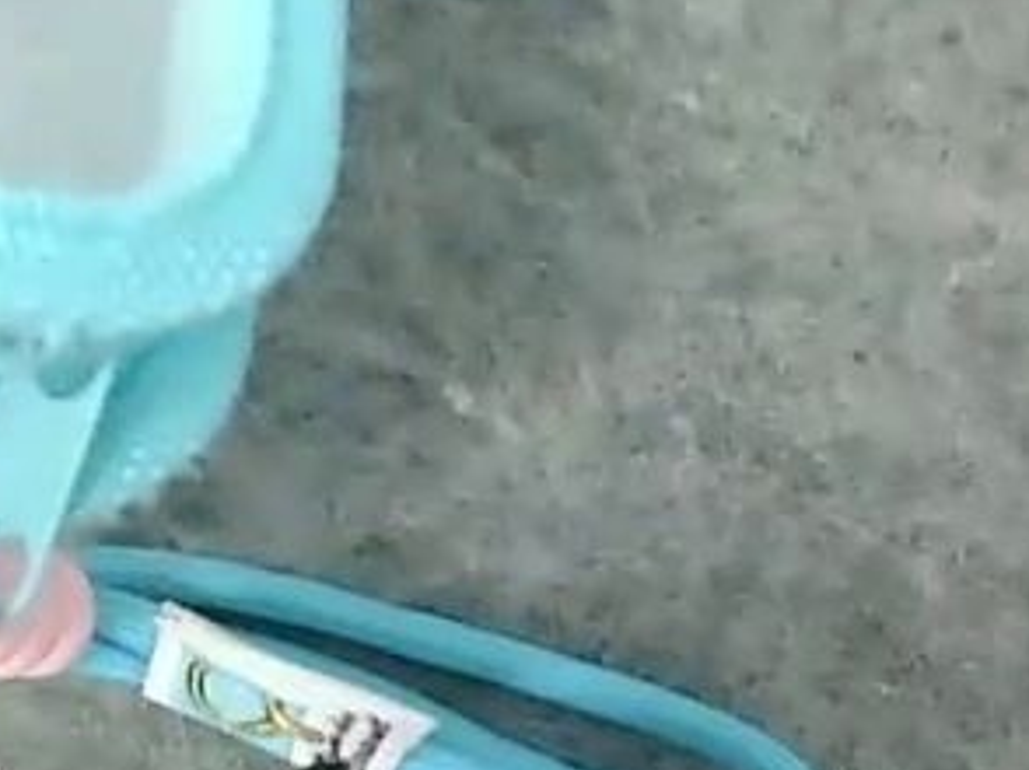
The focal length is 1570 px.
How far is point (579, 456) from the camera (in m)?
0.186
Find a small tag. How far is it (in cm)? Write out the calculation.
Position in the image: (208, 673)
Edge pixels: (155, 653), (399, 759)
Span in pixels = sqrt((399 - 155)**2 + (759 - 653)**2) = 266 px
Real span ~ 3.0 cm
Distance = focal length * real span / span in pixels = 1570 * 3.0 / 266 = 17.7 cm
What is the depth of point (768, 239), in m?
0.189
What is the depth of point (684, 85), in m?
0.190
